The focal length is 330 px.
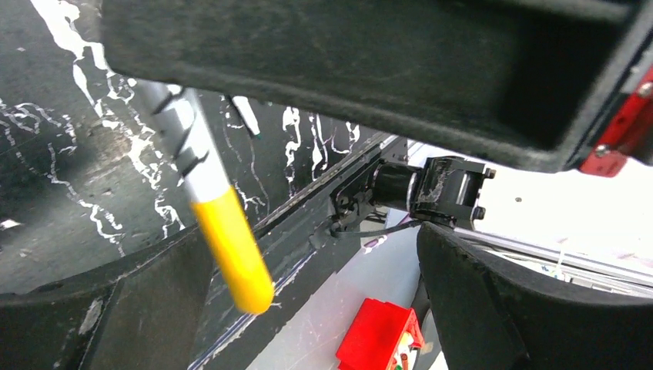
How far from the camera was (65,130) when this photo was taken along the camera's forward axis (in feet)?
0.581

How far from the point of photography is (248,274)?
89 mm

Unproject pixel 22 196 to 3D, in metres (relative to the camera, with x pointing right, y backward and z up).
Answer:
(-0.152, -0.168, -0.004)

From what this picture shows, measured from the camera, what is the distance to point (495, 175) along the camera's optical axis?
36.4cm

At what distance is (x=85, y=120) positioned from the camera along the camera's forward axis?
0.604 ft

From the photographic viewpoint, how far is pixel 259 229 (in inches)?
12.30

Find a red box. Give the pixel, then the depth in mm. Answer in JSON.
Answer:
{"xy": [377, 339], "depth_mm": 484}

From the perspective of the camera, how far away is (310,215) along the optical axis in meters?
0.374

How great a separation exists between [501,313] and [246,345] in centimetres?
29.6

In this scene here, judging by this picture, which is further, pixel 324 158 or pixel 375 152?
pixel 375 152

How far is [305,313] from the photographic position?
40.0cm

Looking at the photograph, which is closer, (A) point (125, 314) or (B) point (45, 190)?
(A) point (125, 314)

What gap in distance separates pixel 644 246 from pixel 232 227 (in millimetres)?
379

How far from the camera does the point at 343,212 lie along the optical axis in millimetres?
413

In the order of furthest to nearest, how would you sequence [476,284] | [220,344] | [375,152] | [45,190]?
[375,152], [220,344], [45,190], [476,284]

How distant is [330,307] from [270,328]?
0.390 ft

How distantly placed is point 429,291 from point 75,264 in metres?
0.196

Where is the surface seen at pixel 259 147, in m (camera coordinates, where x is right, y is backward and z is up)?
(-0.054, -0.291, 0.035)
